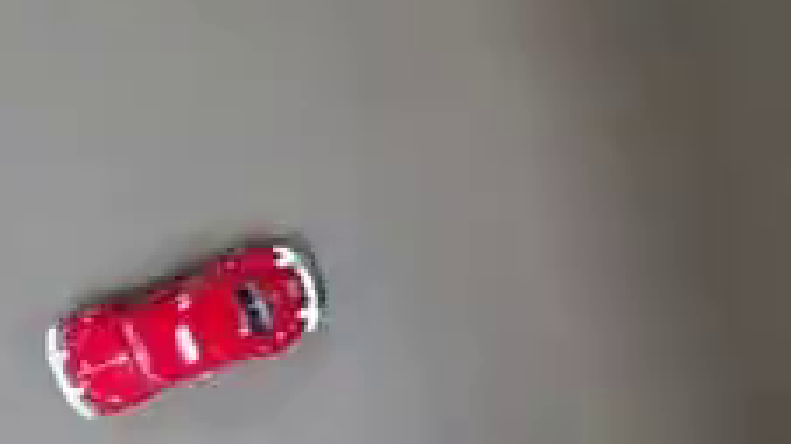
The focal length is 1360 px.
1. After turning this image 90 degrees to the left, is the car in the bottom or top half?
bottom
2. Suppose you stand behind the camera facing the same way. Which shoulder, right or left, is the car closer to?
left
